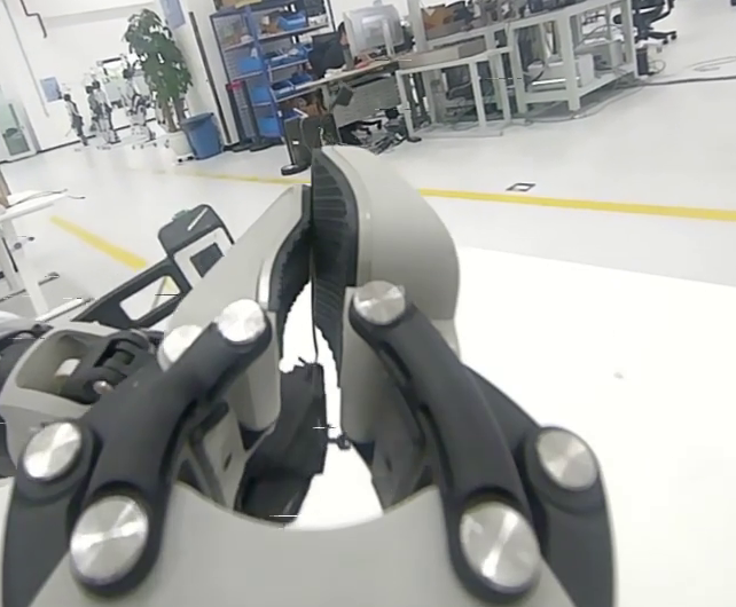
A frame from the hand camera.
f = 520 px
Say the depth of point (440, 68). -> 378.0 cm.
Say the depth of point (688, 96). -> 349.1 cm.
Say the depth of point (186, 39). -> 428.1 cm.
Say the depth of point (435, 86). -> 413.0 cm.
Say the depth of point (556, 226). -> 231.4 cm.
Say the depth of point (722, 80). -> 366.8 cm.
